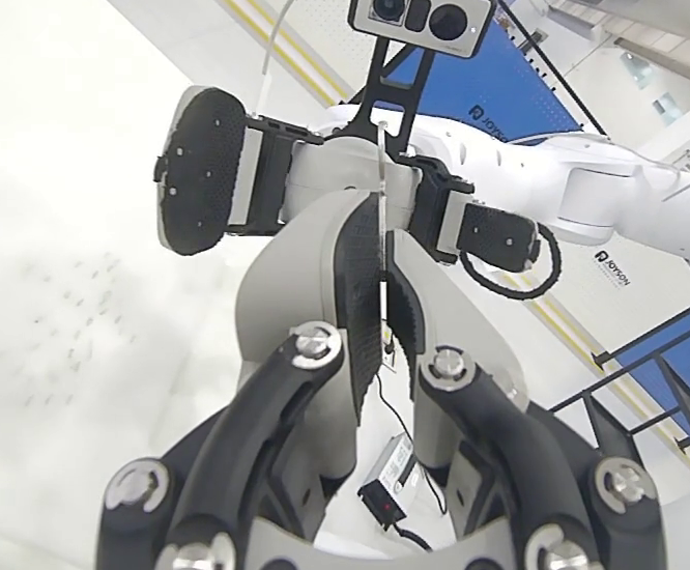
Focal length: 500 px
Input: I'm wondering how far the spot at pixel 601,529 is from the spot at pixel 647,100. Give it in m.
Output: approx. 7.497 metres
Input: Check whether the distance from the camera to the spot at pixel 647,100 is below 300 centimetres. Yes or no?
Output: no
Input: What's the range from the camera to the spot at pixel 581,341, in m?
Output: approx. 3.949 metres
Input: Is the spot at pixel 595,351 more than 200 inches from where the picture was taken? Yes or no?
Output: no
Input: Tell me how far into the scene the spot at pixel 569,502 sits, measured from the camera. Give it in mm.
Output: approx. 66 millimetres
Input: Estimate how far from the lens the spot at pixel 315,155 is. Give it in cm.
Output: approx. 22.1 centimetres
